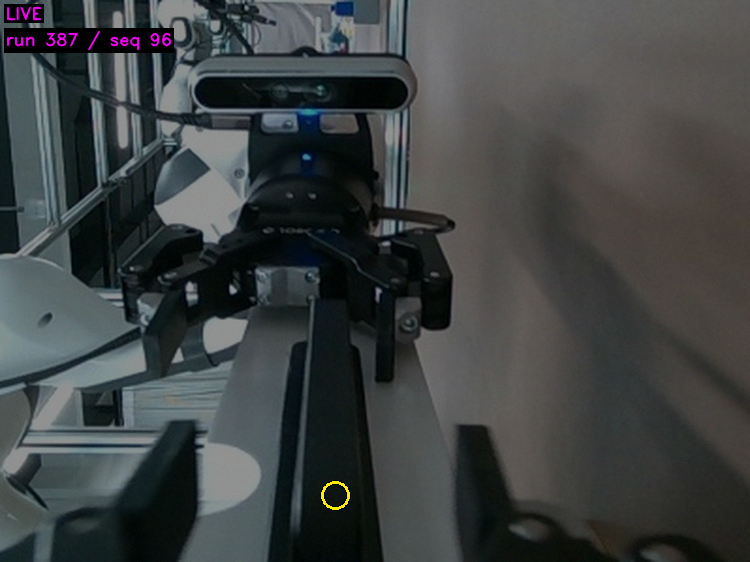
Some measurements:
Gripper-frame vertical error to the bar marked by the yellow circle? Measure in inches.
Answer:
0.3 in down
